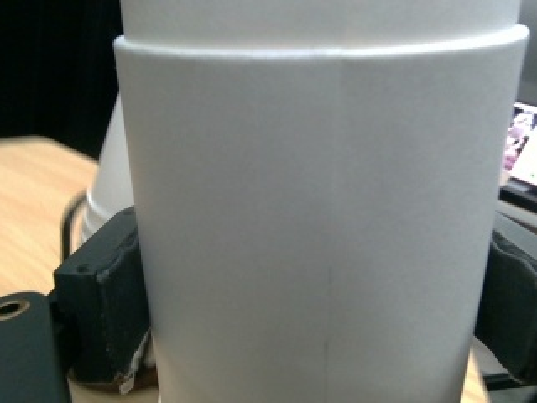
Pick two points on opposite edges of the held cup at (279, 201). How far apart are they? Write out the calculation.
Real size ≈ 6.0 cm
Edges: (135, 201), (494, 201)
Apparent size = 494 - 135 = 359 px
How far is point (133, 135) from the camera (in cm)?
5.9
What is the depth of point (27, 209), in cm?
45.2
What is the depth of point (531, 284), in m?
0.065
